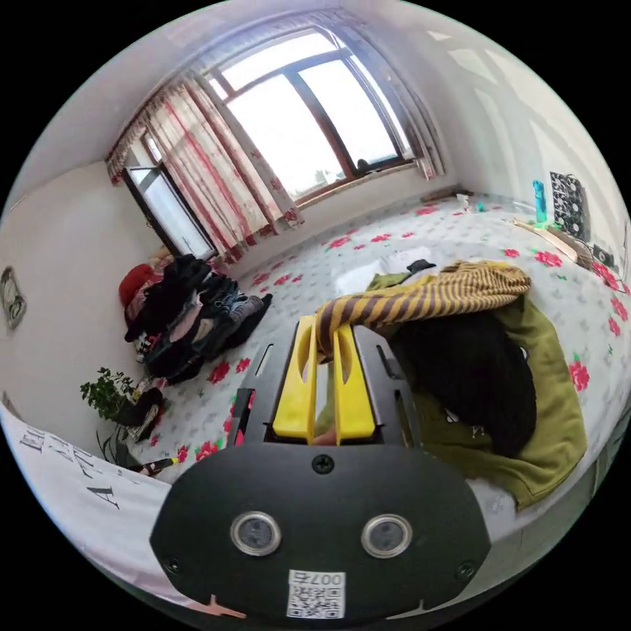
Prompt: Which one is farther, camera-wise: point (372, 236) or point (414, 257)?
Response: point (372, 236)

Prompt: Depth estimate for point (314, 300), please. Give it in feet.
Response: 3.2 feet

Prompt: Along the viewing direction, how far away is point (296, 190)? Give it in feet.
Response: 5.9 feet

